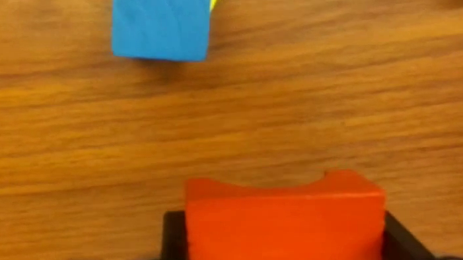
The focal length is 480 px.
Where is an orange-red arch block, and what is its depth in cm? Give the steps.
Pixel: (284, 235)
Endpoints: (187, 235), (385, 224)
Apparent size = √((385 − 187)² + (235 − 224)²) = 198 px
Physical size ≈ 5.9 cm
Depth = focal length × physical size / apparent size = 480 × 5.9 / 198 = 14.3 cm
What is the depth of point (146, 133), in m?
0.20
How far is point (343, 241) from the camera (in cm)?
14.5
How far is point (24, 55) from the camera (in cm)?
18.6
